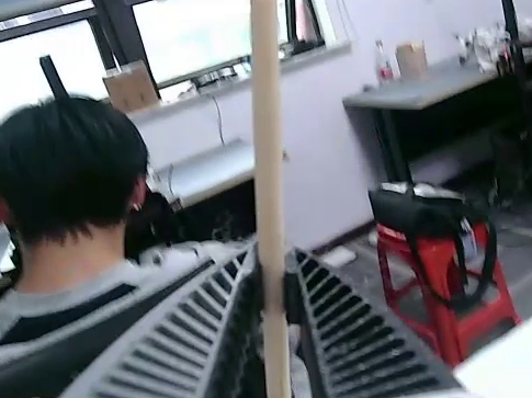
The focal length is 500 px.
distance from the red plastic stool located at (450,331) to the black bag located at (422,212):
0.38 m
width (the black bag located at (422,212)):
0.24 m
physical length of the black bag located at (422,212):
0.39 m
